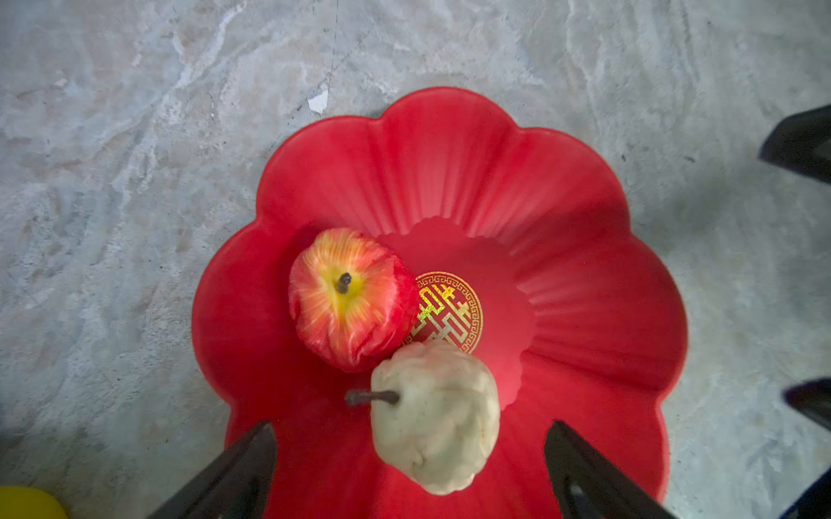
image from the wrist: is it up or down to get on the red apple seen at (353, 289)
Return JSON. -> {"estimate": "up"}
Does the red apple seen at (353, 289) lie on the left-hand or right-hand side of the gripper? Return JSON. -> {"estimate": "left"}
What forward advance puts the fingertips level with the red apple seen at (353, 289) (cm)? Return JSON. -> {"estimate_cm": 5.2}
